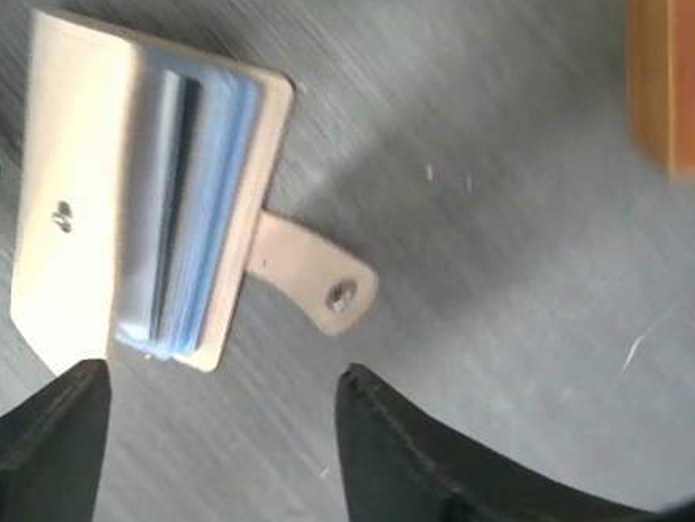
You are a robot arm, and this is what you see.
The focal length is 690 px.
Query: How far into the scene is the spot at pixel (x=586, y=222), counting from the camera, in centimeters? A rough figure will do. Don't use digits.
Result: Twenty centimetres
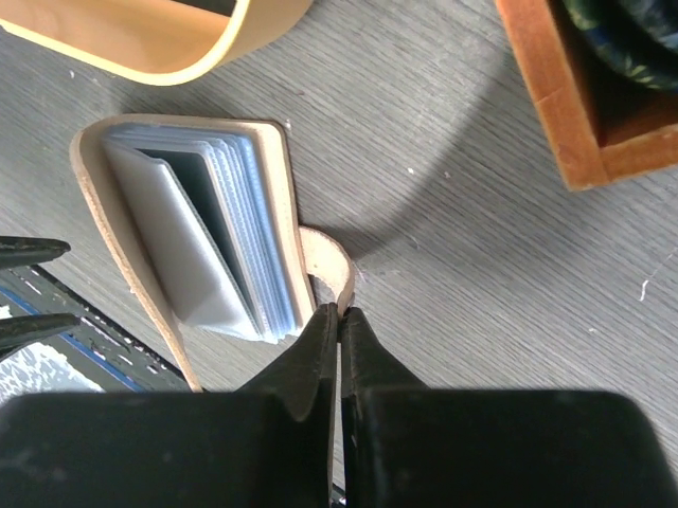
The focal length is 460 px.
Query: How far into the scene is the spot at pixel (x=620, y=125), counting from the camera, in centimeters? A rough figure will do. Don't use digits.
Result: Seven centimetres
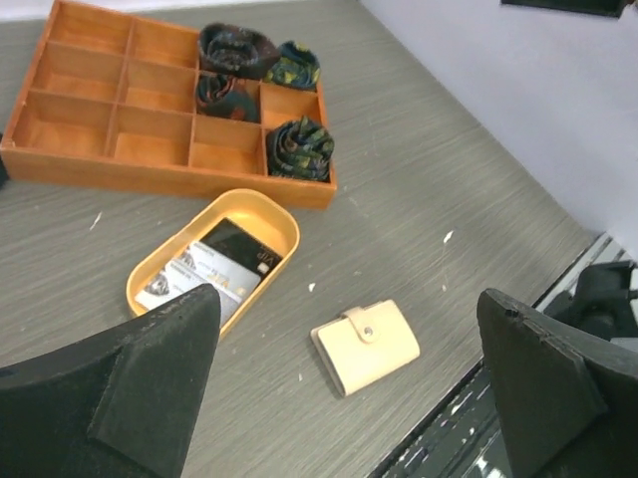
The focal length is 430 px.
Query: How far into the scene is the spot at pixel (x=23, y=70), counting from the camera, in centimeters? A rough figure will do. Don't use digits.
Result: Fifty-four centimetres
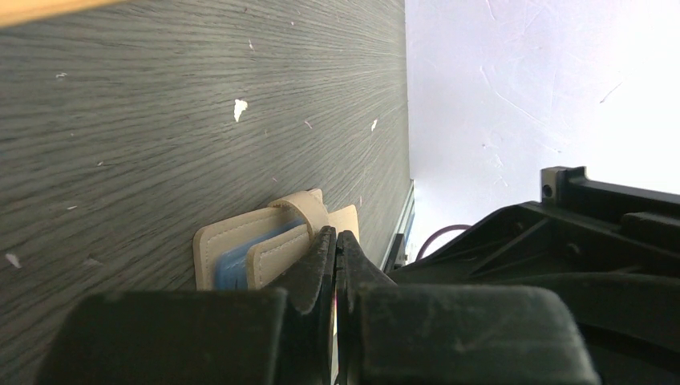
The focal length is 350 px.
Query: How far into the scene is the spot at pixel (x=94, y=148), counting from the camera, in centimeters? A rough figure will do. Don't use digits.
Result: Eight centimetres
